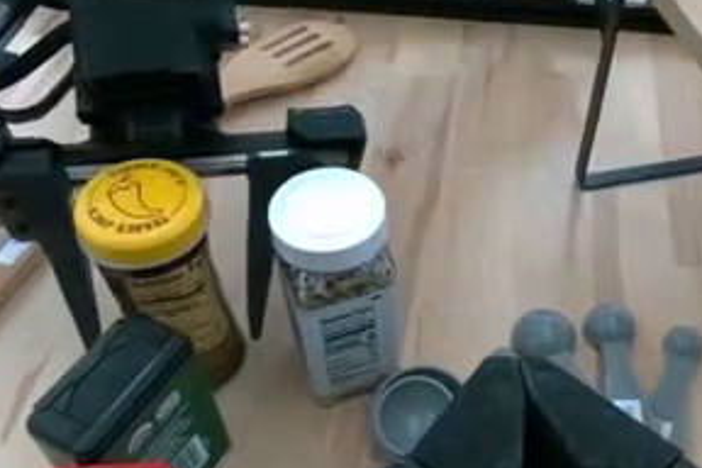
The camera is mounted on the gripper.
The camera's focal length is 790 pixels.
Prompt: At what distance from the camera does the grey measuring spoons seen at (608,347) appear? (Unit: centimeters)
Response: 38.2 cm.

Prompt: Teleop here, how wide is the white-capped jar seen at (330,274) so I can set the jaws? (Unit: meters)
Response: 0.045 m.

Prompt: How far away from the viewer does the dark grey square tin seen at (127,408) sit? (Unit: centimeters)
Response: 27.7 cm.

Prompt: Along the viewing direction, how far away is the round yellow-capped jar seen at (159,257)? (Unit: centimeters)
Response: 29.1 cm.

